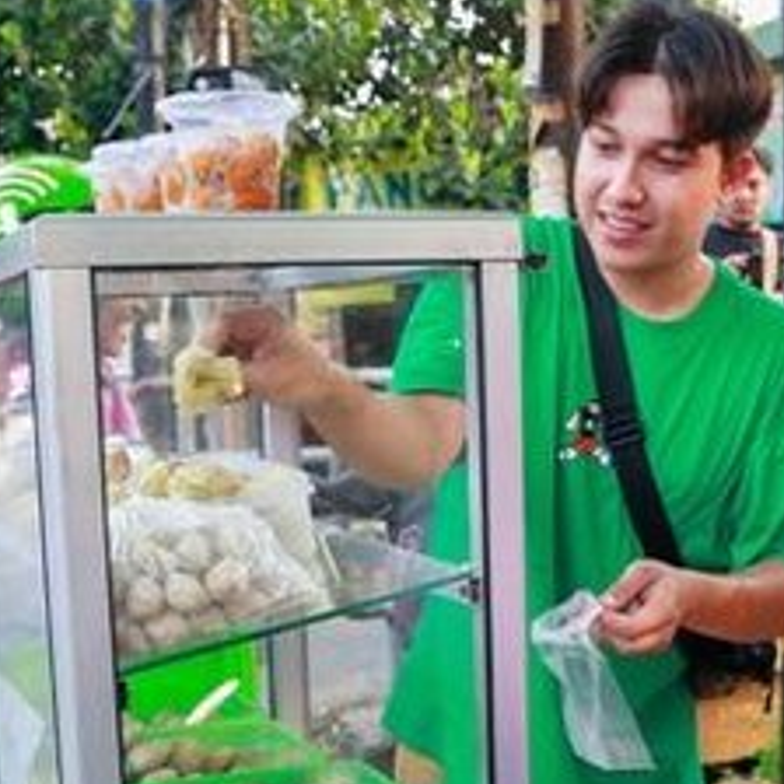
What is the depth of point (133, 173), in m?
1.34
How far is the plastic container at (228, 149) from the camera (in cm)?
131.1
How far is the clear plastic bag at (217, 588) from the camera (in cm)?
119.1
